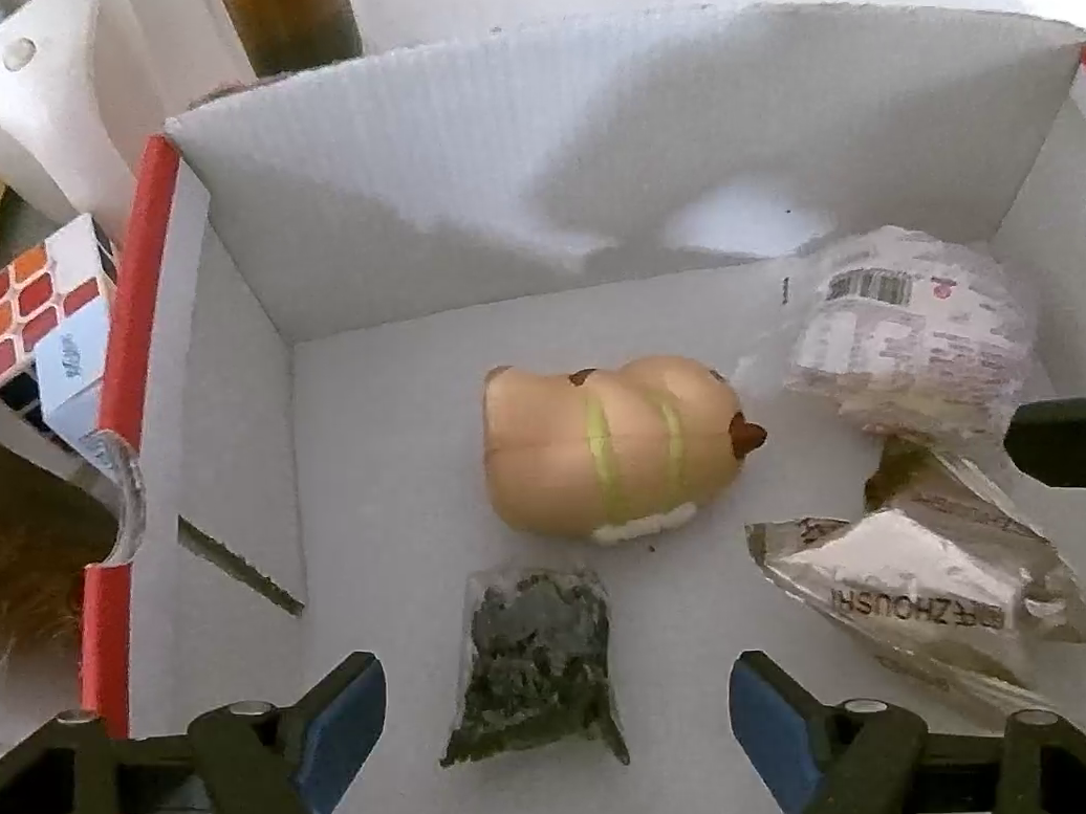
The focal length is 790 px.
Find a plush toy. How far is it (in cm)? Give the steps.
Location: (612, 439)
Endpoints: (482, 461), (764, 439)
Span in the image = sqrt((764 - 482)^2 + (461 - 439)^2) = 283 px
True span ≈ 7.7 cm
Distance = focal length * true span / span in the image = 790 * 7.7 / 283 = 21.5 cm
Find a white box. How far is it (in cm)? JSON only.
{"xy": [230, 327], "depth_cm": 21.1}
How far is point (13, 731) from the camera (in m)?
0.186
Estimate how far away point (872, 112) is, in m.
0.206
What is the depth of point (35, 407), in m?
0.224
